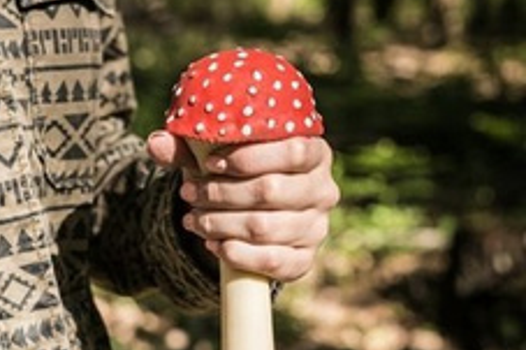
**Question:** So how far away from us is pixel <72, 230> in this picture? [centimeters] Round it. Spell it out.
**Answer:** One hundred six centimetres

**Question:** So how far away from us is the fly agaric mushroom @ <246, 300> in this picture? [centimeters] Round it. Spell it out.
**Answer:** Ninety-six centimetres

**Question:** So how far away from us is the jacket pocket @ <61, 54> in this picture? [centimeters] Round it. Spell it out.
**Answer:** One hundred two centimetres

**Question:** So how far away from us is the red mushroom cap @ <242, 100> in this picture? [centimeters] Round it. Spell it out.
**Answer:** Ninety-one centimetres

